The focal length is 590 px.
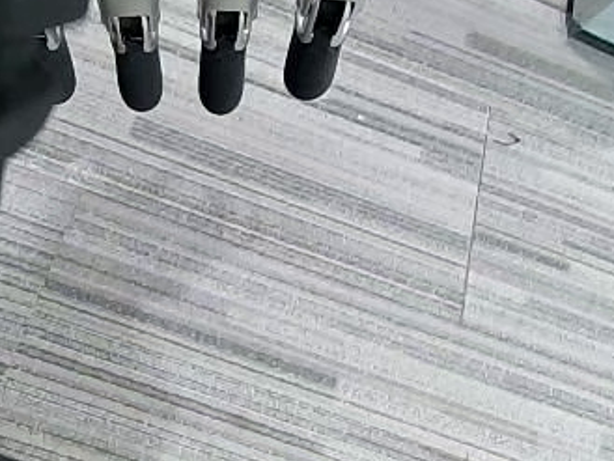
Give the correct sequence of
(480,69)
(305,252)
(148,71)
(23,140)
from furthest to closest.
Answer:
(480,69)
(305,252)
(148,71)
(23,140)

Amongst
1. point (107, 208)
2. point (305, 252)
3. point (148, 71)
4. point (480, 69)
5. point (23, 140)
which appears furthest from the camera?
point (480, 69)

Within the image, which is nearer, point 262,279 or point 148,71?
point 148,71

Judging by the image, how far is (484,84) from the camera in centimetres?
82.3

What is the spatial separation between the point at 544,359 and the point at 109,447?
0.48 meters

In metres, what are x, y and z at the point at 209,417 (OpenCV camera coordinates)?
(-0.092, 0.180, 0.557)

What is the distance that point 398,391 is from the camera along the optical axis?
25.14 inches

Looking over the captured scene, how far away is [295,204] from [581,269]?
0.35 m

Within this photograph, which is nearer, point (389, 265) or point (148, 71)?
point (148, 71)

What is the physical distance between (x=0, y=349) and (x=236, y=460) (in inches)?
9.69

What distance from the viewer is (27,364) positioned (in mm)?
514

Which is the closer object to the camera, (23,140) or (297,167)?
(23,140)

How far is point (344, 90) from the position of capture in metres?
0.74

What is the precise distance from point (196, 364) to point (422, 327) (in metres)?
0.25

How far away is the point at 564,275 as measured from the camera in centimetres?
76.5

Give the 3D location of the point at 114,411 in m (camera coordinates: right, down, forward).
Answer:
(-0.179, 0.171, 0.529)

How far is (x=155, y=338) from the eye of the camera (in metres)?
0.56

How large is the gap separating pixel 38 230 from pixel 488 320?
1.627 feet

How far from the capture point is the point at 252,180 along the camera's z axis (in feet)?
2.16

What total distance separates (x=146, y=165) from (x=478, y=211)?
1.292ft

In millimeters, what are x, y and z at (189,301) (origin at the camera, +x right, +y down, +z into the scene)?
(-118, 73, 586)

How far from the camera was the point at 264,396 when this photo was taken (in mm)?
583

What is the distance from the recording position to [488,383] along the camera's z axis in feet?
2.23
